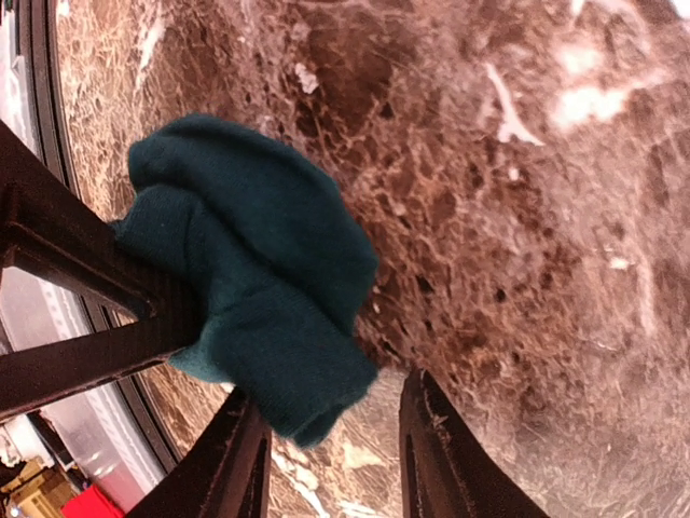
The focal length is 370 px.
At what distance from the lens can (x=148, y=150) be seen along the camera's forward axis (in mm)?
89

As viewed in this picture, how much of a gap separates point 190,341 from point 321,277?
3.9 cm

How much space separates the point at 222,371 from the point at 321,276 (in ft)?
0.110

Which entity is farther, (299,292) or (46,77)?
(46,77)

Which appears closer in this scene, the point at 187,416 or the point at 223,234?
the point at 223,234

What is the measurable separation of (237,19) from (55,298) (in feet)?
0.746

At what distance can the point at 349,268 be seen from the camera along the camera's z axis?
0.278ft

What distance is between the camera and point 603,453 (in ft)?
0.230

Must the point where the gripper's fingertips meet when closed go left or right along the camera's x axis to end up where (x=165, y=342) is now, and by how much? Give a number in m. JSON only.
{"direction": "left", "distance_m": 0.043}

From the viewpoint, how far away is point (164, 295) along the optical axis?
88mm

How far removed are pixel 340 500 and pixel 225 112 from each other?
0.469 feet

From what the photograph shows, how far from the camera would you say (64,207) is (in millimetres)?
69

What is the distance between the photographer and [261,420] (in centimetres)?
7.0

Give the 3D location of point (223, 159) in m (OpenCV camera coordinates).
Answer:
(-0.027, -0.025, 0.086)

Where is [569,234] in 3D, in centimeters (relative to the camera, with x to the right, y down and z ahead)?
(4.7, -0.5, 6.3)

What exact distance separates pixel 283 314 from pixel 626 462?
0.329 ft

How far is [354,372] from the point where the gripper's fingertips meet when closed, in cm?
0.7

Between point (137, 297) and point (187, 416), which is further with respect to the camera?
point (187, 416)

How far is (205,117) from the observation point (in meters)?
0.090

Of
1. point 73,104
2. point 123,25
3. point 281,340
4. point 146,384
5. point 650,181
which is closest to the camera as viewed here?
point 650,181

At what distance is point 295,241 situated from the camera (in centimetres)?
8.4

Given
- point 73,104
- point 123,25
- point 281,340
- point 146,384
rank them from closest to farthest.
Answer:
point 281,340 < point 123,25 < point 73,104 < point 146,384

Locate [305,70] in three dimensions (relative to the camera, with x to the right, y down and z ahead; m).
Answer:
(-0.007, -0.044, 0.078)

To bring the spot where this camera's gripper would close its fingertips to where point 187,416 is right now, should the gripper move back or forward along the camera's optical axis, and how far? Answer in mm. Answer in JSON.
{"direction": "forward", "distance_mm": 81}

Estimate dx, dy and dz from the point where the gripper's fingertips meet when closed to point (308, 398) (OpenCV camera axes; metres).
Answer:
(-0.007, 0.001, -0.003)

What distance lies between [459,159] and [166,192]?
0.069 meters

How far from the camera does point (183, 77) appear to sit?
9.6 centimetres
